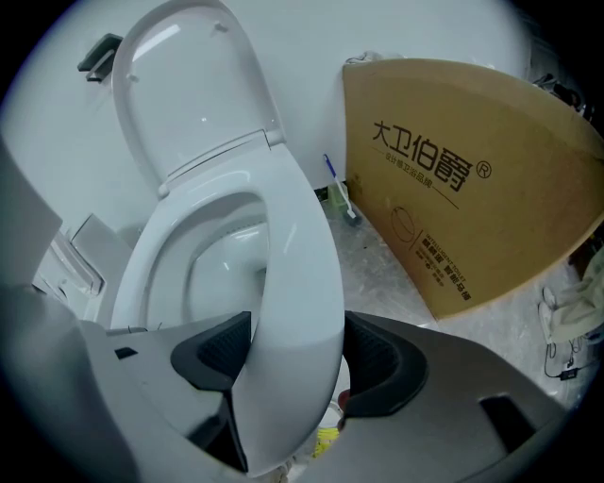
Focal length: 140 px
Farther one, the spot at [313, 129] or the spot at [411, 222]?

spot at [313, 129]

How do the spot at [204, 228] and the spot at [241, 246] compare, which is closer to the camera?

spot at [204, 228]

If I'm looking through this camera, how far away is the spot at [238, 176]? Answer in cm. Digits only.

24.6

Based on this photo, what's the distance between the spot at [313, 129] and the spot at [326, 191]? Answer in cm. Digits only.

33.9

If I drew a straight line from the spot at [241, 246] to the spot at [204, 228], how long would it be? Answer in cm. Digits only.

11.1

I'm checking: the spot at [326, 191] further than 200 centimetres from the camera? Yes or no?

No.

Estimate how far from the lens the spot at [241, 191] is. Answer in cm. Digits only.

23.7

